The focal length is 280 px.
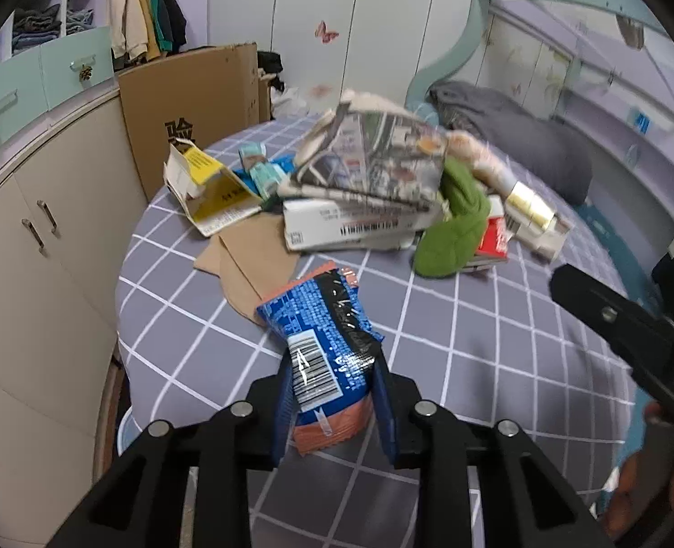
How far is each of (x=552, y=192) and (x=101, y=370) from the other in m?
1.22

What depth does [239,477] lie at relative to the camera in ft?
0.17

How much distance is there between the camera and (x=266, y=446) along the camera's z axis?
62 millimetres

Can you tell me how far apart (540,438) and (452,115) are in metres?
1.30

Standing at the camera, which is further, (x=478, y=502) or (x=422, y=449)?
(x=478, y=502)

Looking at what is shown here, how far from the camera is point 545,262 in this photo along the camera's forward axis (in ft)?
0.70

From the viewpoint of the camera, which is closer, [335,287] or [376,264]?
[335,287]

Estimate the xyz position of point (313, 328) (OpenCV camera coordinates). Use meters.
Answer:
(-0.010, 0.023, 0.114)

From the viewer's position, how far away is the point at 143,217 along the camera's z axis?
20.0 centimetres

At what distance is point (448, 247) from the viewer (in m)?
0.17

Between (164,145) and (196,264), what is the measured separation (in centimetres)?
89.3

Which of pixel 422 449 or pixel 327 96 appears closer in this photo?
pixel 422 449

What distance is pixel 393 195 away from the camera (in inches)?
6.09

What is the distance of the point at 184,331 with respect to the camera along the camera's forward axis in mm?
136

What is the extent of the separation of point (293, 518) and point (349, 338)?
0.276ft

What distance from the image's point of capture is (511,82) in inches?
46.58

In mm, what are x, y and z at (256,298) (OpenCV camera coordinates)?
(-46, 14, 155)

